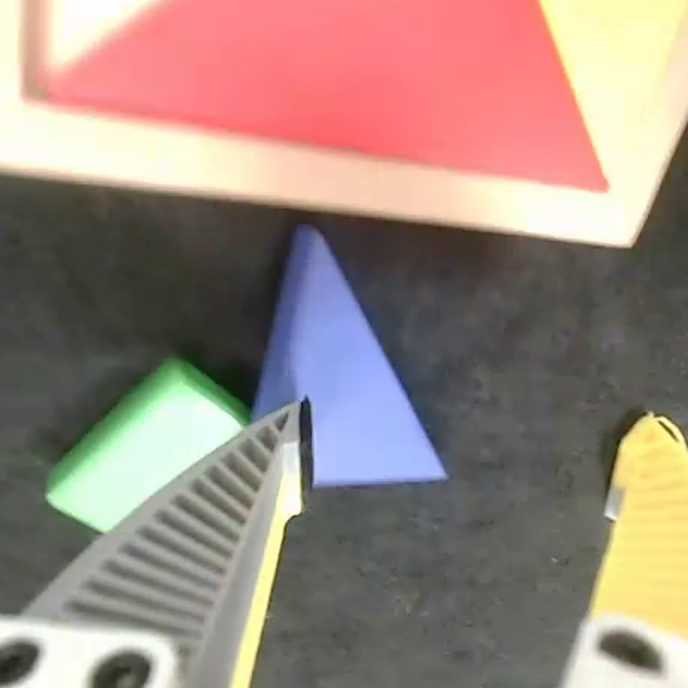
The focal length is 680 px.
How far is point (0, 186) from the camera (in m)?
0.108
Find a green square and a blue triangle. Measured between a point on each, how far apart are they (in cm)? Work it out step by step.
Green square: at (174, 418), depth ≈ 12.5 cm
Blue triangle: at (324, 354), depth ≈ 12.7 cm
Offset across the image ≈ 3.0 cm
Depth offset = 12.7 - 12.5 = 0.2 cm
Total distance = sqrt(offset across the image^2 + depth offset^2) = sqrt(3.0^2 + 0.2^2) = 3.0 cm
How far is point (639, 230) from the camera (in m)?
0.140
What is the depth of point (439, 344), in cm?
14.1
